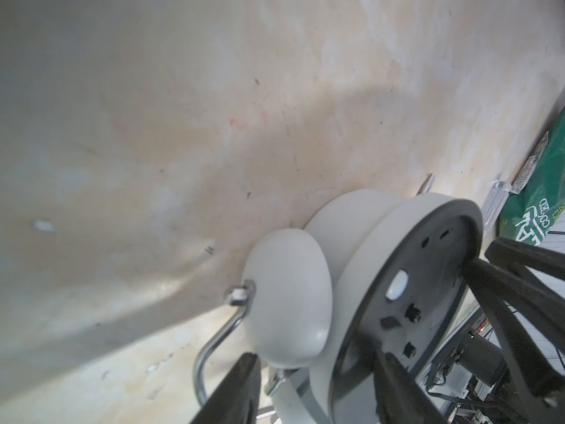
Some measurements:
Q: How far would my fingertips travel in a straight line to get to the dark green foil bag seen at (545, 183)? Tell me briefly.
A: Around 380 millimetres to the dark green foil bag.
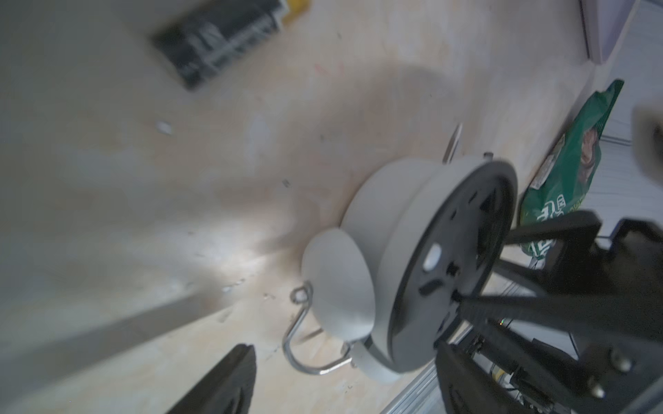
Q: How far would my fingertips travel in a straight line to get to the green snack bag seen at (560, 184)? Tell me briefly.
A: Around 394 millimetres to the green snack bag.
